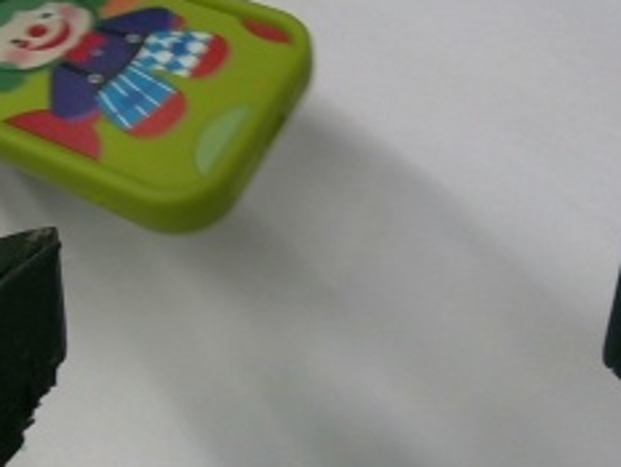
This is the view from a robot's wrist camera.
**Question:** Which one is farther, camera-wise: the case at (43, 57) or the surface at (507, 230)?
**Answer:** The surface at (507, 230).

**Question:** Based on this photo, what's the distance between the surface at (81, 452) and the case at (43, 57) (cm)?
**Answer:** 11.8 cm.

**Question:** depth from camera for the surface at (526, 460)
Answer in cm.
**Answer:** 17.0 cm.

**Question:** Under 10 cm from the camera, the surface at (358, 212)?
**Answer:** No.

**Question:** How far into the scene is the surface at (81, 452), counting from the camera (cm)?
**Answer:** 17.8 cm.

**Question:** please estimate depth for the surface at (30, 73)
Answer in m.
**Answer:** 0.144 m.

